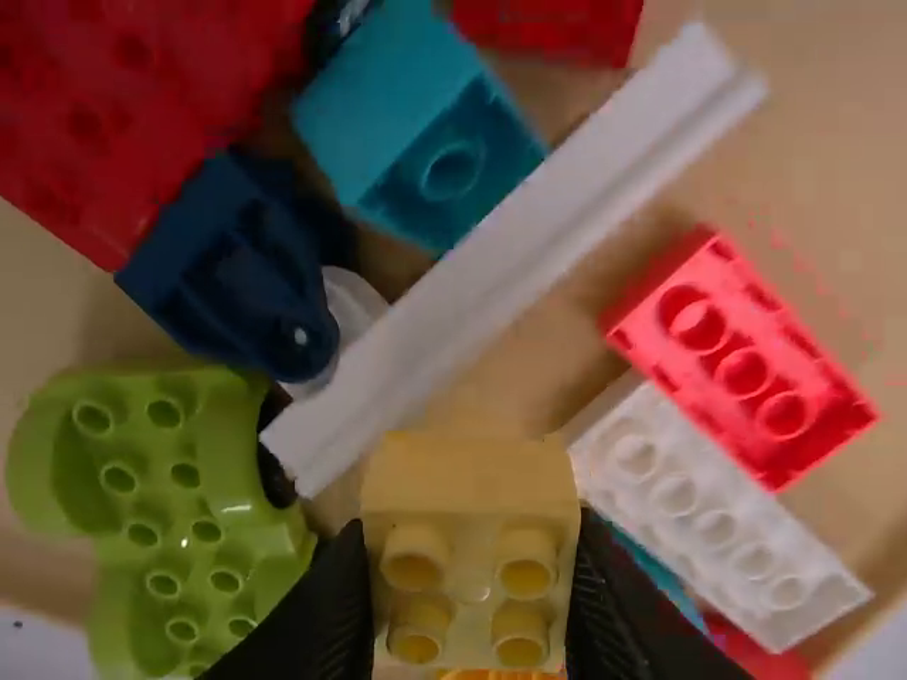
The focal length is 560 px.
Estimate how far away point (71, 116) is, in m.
0.09
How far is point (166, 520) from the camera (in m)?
0.13
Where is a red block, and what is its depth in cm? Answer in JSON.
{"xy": [737, 361], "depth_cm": 12.5}
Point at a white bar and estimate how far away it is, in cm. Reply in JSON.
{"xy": [525, 255], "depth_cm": 9.3}
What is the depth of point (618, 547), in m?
0.08
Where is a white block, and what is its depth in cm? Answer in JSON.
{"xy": [709, 512], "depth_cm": 13.7}
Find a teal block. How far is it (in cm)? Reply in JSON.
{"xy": [427, 142], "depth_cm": 9.4}
